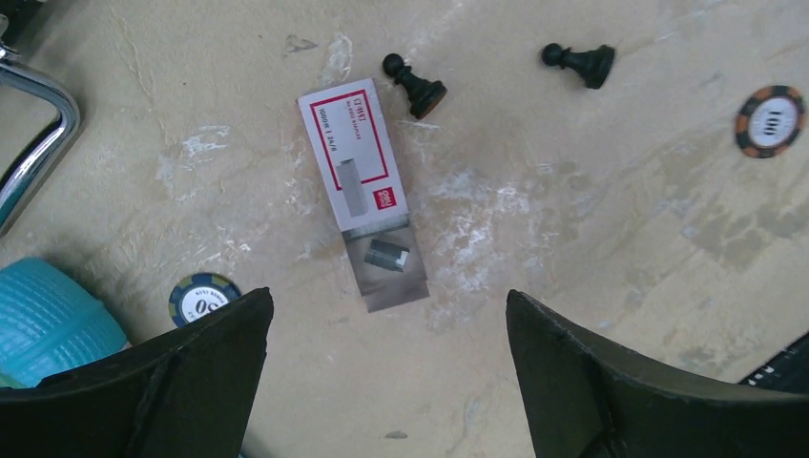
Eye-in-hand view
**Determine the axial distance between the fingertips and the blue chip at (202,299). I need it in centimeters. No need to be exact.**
Roughly 4 cm.

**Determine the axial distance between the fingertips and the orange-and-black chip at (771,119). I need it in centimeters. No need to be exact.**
Roughly 12 cm.

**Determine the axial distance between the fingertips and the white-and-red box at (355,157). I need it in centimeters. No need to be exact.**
Roughly 8 cm.

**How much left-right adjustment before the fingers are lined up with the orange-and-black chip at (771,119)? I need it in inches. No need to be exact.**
8 in to the right, roughly.

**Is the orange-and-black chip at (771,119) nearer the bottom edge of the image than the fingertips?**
No.

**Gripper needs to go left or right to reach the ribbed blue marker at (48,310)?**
Pretty sure it's left.

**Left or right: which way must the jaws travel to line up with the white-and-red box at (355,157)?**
For the white-and-red box at (355,157), it's left.

